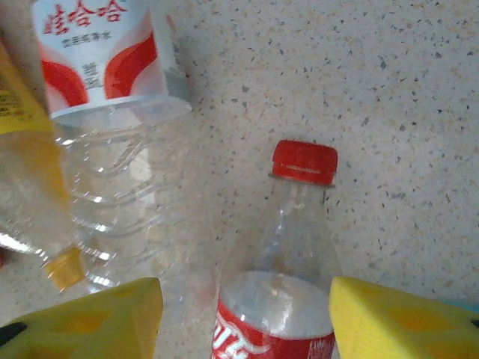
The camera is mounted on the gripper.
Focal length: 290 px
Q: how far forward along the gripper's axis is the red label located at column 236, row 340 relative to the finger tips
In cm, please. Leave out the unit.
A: 1.8
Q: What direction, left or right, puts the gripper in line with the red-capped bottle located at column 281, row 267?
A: right
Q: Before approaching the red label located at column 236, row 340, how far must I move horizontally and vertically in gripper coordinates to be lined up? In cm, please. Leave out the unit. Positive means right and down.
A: [-0.3, 4.9]
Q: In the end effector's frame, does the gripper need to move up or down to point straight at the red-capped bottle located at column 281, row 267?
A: down
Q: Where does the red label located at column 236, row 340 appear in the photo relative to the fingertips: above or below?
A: below
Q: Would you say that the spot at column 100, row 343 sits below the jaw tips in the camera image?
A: yes
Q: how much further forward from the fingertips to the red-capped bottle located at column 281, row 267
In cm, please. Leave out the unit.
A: 4.0
